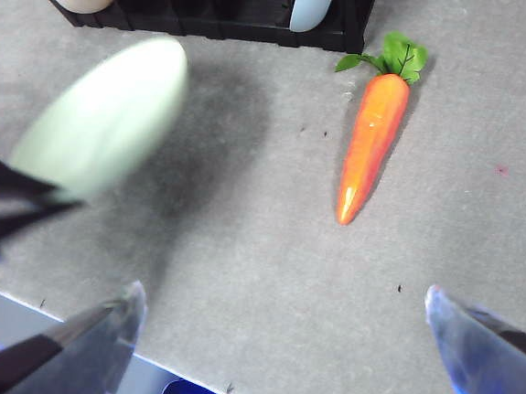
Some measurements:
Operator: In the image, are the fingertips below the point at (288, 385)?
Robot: No.
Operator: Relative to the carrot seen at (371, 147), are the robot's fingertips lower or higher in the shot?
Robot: Lower.
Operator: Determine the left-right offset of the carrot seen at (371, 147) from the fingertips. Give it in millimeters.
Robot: Right by 72 mm.
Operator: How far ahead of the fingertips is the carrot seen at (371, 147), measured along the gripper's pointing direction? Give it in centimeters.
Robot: 23.7 cm.
